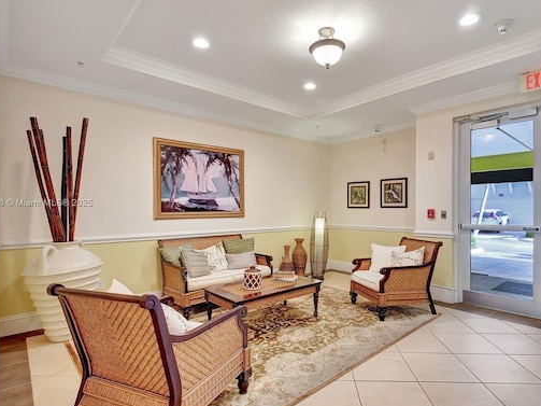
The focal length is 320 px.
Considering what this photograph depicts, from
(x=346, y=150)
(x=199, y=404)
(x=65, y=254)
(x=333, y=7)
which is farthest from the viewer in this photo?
(x=346, y=150)

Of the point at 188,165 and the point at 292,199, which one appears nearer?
the point at 188,165

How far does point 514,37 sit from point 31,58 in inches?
183

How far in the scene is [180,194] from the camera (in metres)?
4.64

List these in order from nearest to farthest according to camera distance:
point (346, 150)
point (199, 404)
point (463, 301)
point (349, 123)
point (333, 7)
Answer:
point (199, 404) → point (333, 7) → point (463, 301) → point (349, 123) → point (346, 150)

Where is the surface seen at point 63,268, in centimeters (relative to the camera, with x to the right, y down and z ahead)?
(-196, 63, 326)

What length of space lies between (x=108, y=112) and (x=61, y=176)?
37.2 inches

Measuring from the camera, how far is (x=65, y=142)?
3.54 m

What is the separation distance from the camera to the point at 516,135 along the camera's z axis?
3708 millimetres

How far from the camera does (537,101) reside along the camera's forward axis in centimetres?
343

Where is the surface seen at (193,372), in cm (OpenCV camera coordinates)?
(-43, 95, 185)

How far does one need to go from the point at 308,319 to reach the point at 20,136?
144 inches

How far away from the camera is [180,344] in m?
1.76

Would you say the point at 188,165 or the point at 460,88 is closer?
the point at 460,88

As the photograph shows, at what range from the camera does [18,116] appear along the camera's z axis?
3.58 metres

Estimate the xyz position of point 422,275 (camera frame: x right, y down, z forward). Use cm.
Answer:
(184, 87, 371)

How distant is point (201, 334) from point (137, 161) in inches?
119

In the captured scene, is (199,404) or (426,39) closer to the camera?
(199,404)

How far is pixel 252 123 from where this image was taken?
5372 millimetres

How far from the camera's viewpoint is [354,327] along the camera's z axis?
342 cm

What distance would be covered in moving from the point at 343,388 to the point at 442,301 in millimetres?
2683

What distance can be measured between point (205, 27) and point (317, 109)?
8.19ft

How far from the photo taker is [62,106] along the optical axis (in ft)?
12.5
